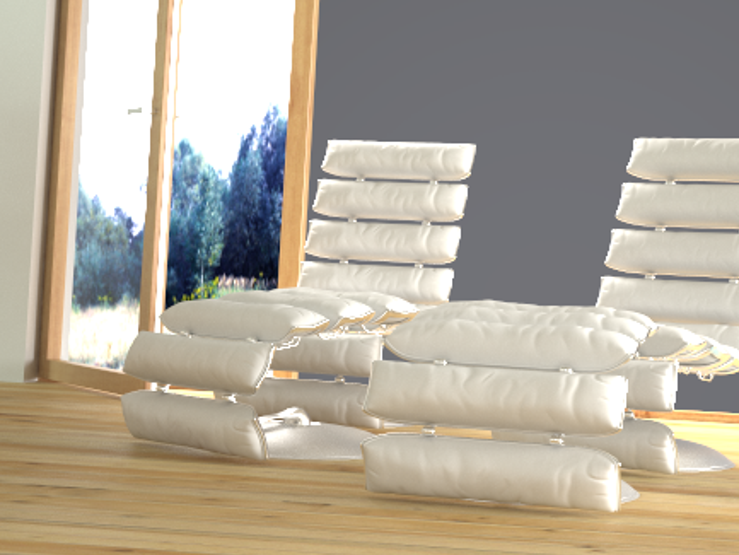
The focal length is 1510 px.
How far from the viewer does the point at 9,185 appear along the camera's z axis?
6.00 metres

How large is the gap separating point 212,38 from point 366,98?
24829 millimetres

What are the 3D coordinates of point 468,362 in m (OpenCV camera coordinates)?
(0.22, 0.19, 3.34)

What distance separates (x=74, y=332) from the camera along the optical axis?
5.86 metres

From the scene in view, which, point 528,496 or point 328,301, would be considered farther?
point 328,301

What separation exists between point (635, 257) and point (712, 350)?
25.3 inches

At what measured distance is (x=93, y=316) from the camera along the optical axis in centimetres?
573

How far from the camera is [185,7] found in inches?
1153

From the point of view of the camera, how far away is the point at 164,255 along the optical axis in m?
5.35

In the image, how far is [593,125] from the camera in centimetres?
569

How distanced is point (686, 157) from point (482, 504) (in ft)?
5.70

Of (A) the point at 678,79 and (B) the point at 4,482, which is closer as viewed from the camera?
(B) the point at 4,482

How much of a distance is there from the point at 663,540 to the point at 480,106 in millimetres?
3099

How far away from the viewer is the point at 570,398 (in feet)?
10.3

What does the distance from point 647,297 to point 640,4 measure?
1.62m

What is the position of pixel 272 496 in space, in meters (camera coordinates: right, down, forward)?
(-0.20, 0.47, 3.31)

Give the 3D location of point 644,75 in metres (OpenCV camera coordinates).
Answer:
(1.04, -0.77, 5.66)

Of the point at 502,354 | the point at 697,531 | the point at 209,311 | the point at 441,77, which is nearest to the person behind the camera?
the point at 697,531

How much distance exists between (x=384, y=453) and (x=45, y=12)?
3.30m

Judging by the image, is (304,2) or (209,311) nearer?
(209,311)

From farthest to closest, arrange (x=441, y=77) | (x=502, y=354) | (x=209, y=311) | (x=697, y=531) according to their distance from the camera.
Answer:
(x=441, y=77), (x=209, y=311), (x=502, y=354), (x=697, y=531)

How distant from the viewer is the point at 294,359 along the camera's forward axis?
4.70 metres

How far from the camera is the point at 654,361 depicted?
12.7 feet
